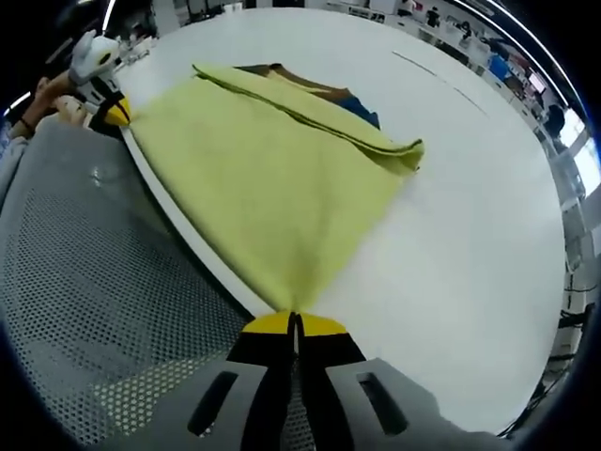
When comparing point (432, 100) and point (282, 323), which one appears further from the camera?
point (432, 100)

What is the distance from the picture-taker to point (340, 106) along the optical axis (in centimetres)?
18.9

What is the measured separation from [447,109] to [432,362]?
35.4cm

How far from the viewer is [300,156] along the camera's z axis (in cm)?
16.6

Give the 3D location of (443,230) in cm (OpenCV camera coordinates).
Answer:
(13.0, 0.4, 14.1)

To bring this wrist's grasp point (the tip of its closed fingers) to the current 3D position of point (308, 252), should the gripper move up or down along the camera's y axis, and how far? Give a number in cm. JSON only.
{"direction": "up", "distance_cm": 3.8}

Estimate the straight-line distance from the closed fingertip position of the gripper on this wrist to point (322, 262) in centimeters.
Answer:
3.2

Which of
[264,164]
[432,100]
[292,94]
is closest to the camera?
[264,164]

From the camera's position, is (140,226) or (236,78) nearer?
(140,226)

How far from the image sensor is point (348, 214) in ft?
0.46

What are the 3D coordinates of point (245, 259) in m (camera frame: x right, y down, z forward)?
(-0.036, 0.023, 0.135)

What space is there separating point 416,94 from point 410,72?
0.11 m

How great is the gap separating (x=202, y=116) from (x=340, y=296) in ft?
0.79

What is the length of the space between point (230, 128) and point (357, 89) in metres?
0.17

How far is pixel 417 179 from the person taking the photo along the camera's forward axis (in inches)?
6.29

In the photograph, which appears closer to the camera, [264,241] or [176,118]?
[264,241]

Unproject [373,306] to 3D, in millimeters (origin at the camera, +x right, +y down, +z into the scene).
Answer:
(53, 56, 123)

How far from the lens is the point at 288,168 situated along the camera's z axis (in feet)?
0.53

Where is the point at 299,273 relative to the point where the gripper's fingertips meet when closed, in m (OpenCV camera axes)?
(-0.010, -0.024, 0.002)

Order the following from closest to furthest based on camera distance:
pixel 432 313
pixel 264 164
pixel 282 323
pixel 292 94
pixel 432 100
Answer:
pixel 282 323 < pixel 432 313 < pixel 264 164 < pixel 292 94 < pixel 432 100

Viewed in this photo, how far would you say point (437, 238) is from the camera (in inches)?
5.48

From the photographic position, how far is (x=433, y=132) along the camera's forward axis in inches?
7.39

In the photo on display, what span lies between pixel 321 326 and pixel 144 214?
20.5cm

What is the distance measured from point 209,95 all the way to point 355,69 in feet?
0.76

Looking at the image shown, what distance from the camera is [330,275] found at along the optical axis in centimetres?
12.9

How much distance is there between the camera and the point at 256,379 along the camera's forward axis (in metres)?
0.05

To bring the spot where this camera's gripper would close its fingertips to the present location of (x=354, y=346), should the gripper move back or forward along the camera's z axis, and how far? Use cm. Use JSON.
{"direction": "back", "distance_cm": 5.6}
